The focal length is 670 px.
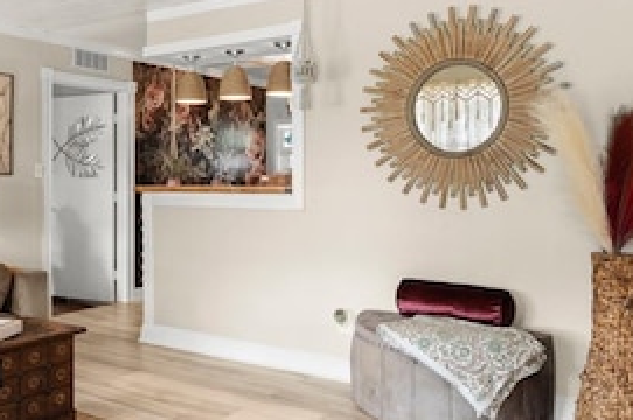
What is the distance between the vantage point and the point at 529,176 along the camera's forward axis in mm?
3551

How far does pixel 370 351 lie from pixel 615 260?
1.16 m

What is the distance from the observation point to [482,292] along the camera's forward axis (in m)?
3.57

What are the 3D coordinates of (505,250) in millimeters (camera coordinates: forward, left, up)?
(3631, -928, -202)

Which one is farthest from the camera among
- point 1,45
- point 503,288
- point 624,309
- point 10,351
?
point 1,45

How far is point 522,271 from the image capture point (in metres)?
3.60

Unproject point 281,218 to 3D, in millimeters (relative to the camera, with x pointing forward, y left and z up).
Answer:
(4274, 250, -47)

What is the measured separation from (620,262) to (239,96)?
291 centimetres

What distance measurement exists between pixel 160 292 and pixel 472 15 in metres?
2.75

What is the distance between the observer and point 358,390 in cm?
352

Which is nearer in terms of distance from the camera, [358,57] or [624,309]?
[624,309]

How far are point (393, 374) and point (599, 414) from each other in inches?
33.5

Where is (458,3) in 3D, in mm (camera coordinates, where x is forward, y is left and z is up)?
(3689, -723, 1102)

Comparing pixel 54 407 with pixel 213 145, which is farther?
pixel 213 145

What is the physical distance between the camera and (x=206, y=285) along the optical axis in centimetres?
456

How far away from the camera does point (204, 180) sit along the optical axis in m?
6.83

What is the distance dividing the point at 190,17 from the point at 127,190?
2162 mm

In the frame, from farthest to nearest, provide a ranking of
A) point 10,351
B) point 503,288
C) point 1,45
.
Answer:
point 1,45, point 503,288, point 10,351

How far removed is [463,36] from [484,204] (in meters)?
0.89

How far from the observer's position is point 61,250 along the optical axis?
6.43m

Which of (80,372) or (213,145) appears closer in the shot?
(80,372)

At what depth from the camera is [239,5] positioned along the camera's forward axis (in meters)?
4.36

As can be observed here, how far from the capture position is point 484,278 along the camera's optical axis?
3680 millimetres
